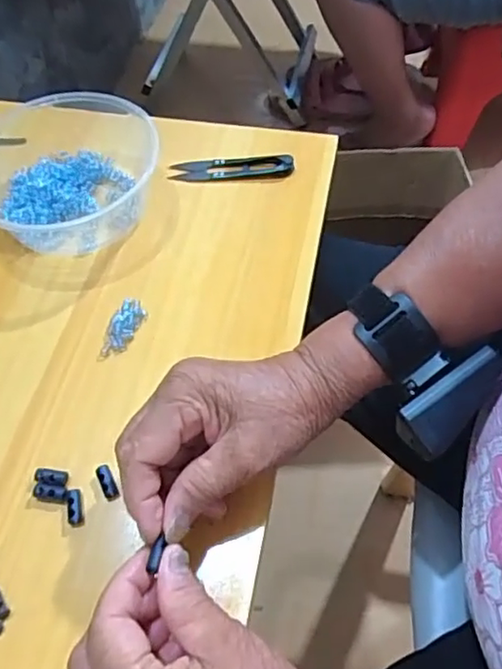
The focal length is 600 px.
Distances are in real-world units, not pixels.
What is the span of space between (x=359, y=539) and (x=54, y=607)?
55.1 centimetres

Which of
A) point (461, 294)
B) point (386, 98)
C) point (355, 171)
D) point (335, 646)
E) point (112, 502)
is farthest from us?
point (386, 98)

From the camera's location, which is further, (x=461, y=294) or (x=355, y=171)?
(x=355, y=171)

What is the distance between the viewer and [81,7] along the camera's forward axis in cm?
119.0

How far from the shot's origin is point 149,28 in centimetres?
147.7

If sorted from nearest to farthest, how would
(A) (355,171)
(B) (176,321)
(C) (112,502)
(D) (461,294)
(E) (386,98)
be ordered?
(D) (461,294) < (C) (112,502) < (B) (176,321) < (A) (355,171) < (E) (386,98)

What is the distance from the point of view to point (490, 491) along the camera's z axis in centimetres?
32.3

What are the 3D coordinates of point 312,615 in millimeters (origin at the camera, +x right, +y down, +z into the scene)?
(79, 354, 779)

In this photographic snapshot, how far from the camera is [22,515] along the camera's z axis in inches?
14.08

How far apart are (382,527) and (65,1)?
110.1cm

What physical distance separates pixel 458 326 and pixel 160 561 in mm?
202

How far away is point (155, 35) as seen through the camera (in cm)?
151.0

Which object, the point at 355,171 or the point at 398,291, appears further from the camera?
the point at 355,171

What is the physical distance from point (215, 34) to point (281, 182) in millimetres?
1136

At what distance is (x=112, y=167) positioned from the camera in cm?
50.0

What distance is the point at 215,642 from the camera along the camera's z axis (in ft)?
0.89

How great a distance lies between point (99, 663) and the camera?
26.6cm

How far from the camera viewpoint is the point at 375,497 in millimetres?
828

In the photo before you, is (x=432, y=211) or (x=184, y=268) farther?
(x=432, y=211)

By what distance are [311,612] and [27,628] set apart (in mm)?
532

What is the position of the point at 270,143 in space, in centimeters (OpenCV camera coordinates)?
(1.8, -16.6, 50.4)

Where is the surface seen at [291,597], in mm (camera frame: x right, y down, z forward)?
(54, 335, 786)

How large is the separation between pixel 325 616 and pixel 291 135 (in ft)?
1.93
